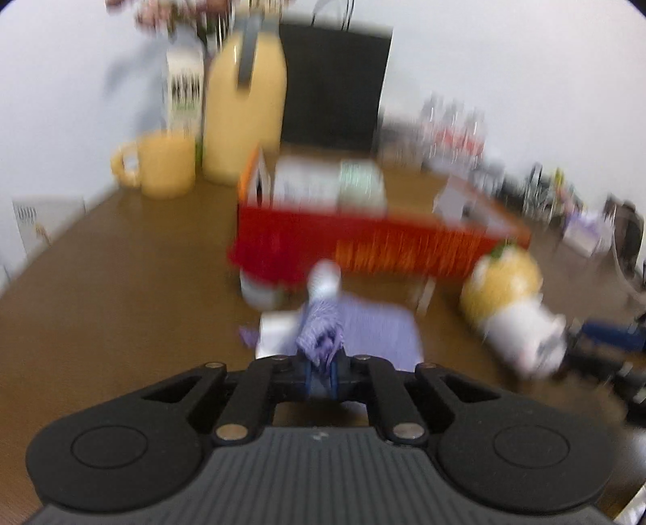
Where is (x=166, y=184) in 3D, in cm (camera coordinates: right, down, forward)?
(-23.1, -12.7, 39.4)

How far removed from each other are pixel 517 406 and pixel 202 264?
0.275 metres

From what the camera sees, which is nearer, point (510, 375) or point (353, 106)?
point (510, 375)

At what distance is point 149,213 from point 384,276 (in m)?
0.305

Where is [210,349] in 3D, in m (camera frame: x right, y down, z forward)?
(-0.078, 0.056, 0.196)

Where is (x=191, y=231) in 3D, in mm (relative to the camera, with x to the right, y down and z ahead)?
(-150, -44, 323)

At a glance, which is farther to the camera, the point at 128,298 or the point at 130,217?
the point at 130,217

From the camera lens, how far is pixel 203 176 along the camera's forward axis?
0.477 metres

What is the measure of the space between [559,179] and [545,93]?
279 millimetres

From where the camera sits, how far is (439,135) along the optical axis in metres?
0.637

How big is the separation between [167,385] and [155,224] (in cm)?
30.8

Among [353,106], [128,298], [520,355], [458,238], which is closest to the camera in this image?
[520,355]

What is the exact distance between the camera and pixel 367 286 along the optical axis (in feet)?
0.933

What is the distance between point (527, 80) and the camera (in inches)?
22.58

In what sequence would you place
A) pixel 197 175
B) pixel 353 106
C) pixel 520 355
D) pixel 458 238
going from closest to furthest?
pixel 520 355
pixel 458 238
pixel 197 175
pixel 353 106

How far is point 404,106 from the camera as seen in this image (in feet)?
2.109

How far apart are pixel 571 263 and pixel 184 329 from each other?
26.46 inches

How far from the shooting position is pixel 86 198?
0.701 meters

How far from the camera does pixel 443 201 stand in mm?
479

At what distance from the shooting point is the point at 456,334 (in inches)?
9.69

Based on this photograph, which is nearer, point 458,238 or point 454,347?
point 454,347

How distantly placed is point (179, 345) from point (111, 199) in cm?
32.3

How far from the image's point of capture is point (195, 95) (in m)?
0.466
